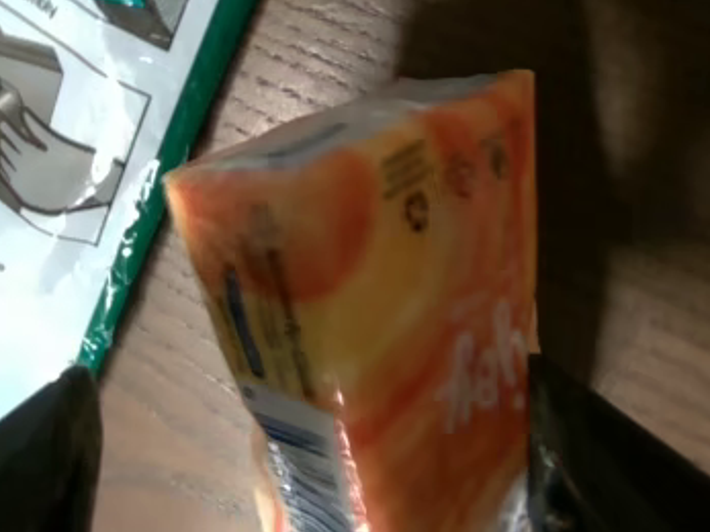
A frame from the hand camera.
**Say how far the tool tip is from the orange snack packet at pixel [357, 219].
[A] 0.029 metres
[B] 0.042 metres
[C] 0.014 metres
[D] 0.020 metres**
B

